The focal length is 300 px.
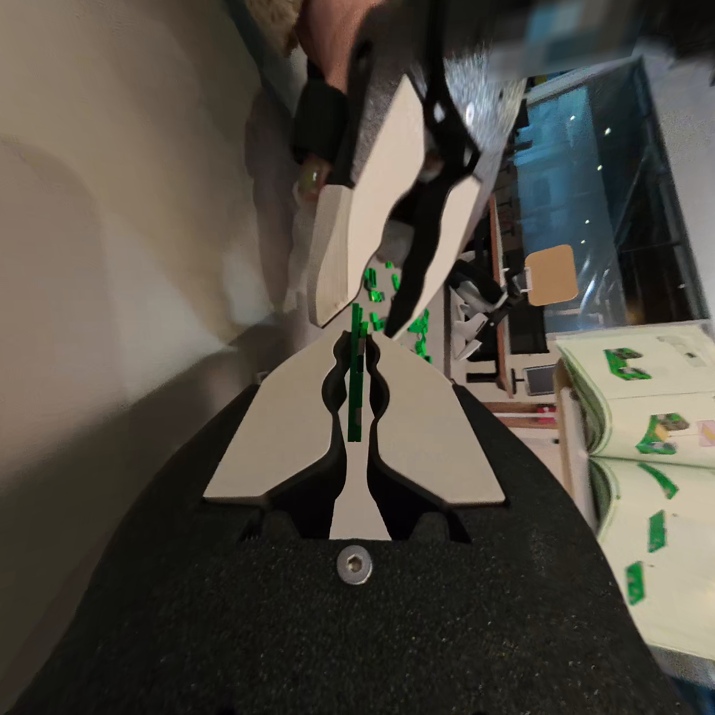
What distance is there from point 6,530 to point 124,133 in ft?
0.375

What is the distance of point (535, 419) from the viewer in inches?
87.39

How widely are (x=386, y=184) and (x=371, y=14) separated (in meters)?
0.048

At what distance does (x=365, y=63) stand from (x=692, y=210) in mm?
4929

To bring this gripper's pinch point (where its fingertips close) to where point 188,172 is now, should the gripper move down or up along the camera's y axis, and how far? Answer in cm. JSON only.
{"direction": "up", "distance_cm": 6.0}

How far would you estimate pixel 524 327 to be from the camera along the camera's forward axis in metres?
2.600

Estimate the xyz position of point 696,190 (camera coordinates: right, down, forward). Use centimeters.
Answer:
(363.8, -179.8, 322.2)

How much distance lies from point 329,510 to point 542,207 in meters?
5.241

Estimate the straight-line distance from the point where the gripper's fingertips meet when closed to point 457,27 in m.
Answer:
0.118

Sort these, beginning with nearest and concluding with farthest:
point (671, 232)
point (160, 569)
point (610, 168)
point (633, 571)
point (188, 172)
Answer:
point (160, 569) < point (188, 172) < point (633, 571) < point (671, 232) < point (610, 168)

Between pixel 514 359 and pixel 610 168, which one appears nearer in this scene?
pixel 514 359

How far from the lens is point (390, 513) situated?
0.243 feet

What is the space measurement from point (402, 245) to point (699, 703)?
535.8 cm

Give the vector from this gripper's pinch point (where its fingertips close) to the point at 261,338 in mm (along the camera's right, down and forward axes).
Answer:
(-45, 1, -4)

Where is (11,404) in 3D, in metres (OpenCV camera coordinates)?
(-0.081, 0.011, 0.071)

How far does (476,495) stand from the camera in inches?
2.52

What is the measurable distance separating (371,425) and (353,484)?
4.5cm

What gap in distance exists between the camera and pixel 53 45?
8.1 centimetres

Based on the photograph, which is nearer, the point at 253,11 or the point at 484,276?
the point at 253,11

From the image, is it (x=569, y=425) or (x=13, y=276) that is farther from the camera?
(x=569, y=425)

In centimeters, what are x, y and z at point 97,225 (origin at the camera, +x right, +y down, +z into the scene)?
(-7.6, -3.9, 8.8)

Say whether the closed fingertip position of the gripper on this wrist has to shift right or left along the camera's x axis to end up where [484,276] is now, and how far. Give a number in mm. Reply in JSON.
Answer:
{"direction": "right", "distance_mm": 211}

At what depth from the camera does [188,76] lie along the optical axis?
11.6cm

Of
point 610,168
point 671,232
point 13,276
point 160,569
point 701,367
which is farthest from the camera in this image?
point 610,168

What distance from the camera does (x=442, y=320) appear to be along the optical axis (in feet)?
1.530

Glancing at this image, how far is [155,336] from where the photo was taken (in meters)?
0.100

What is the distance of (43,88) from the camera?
79 mm
